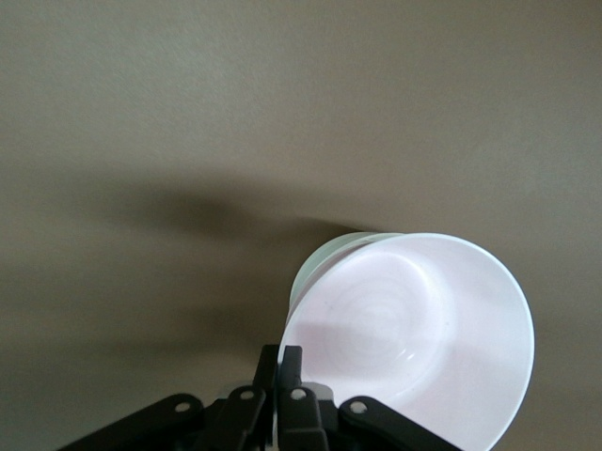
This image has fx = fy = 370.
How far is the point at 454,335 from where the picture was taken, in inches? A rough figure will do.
8 inches.
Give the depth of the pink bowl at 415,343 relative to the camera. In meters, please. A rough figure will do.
0.21 meters.
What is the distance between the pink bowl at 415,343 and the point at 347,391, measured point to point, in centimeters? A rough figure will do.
5 centimeters.
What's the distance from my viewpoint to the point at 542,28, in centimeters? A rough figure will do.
26 centimeters.
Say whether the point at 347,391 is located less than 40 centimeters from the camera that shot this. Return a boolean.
True
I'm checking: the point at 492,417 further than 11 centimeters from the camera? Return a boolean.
True
